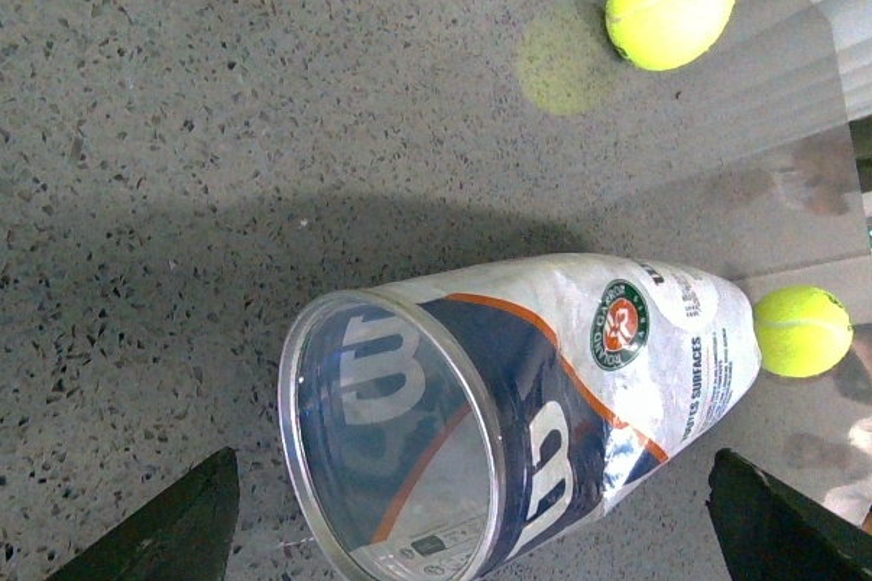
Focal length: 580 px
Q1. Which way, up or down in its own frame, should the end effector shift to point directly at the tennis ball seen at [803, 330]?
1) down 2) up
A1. 1

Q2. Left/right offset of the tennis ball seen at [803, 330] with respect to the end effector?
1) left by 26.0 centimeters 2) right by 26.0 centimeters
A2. 2

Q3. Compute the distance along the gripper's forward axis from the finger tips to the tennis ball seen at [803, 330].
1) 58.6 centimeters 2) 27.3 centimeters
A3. 2

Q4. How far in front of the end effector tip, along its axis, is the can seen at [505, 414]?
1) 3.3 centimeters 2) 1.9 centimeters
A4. 2

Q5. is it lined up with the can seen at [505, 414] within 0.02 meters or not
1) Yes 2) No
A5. 1

